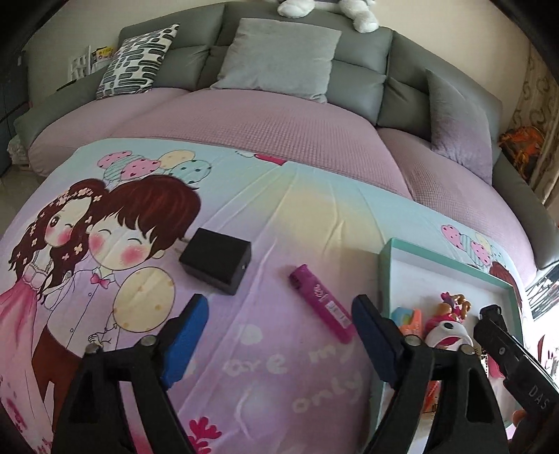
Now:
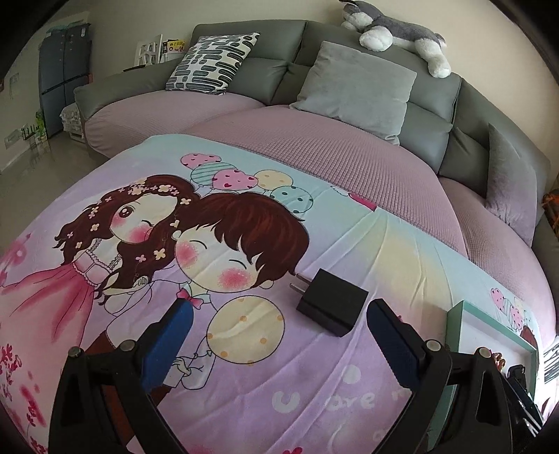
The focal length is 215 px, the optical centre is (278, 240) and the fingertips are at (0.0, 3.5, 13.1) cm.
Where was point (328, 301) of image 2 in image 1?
[204, 258]
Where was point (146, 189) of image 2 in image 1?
[69, 197]
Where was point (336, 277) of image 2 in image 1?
[216, 234]
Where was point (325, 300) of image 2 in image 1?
[201, 258]
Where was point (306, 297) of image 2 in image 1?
[183, 257]
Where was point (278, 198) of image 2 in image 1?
[176, 174]
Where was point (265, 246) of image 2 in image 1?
[158, 220]
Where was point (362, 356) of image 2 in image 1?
[262, 313]
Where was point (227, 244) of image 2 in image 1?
[127, 226]
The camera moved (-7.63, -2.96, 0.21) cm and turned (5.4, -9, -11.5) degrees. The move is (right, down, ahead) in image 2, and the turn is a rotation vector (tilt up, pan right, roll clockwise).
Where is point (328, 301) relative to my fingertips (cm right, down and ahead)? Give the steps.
Same point in image 1: (204, 258)
Lens distortion: small
Without the rotation = (204, 258) rotated by (-5.4, 9, 11.5) degrees = (235, 266)
Parallax in x = 235 − 328 = -93 px
Pixels from centre = 235 − 278 = -43 px
Depth = (focal length × move right − pixels from centre × move ahead) ÷ parallax = (215 × (-7.63) − (-43) × 0.21) ÷ (-93) = (-1640.45 − (-9.03)) ÷ (-93) = -1631.42 ÷ (-93) = 17.5 cm
Right of the camera ≈ 4.2 cm
Down from the camera ≈ 5.2 cm
From the fingertips = (right, down, depth) − fingertips = (4.2, 5.2, 17.5) − (0.0, 3.5, 13.1) = (4.2, 1.7, 4.4) cm
Between the fingers? no
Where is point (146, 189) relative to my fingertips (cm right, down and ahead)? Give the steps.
Same point in image 1: (69, 197)
Lens distortion: too large to triangulate
Estimated depth ≈ 24.4 cm
Right of the camera ≈ -17.7 cm
Down from the camera ≈ -6.8 cm
From the fingertips = (right, down, depth) − fingertips = (-17.7, -6.8, 24.4) − (0.0, 3.5, 13.1) = (-17.7, -10.3, 11.3) cm
Between the fingers? no
